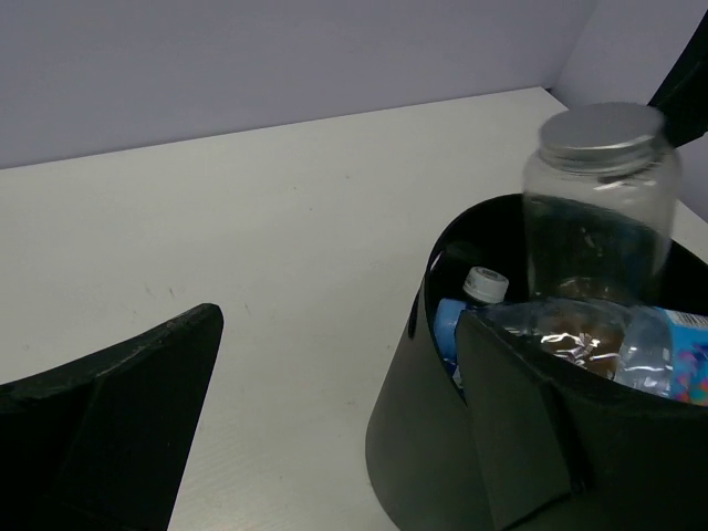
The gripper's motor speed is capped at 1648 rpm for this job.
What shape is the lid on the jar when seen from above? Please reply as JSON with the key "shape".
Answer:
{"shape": "round"}
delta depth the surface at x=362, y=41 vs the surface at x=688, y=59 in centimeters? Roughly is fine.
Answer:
42 centimetres.
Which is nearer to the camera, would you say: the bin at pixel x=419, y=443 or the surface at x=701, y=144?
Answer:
The bin at pixel x=419, y=443.
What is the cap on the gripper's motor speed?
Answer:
1648 rpm
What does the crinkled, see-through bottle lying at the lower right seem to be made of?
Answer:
It seems to be made of clear plastic.
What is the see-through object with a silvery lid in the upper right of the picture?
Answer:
A clear jar
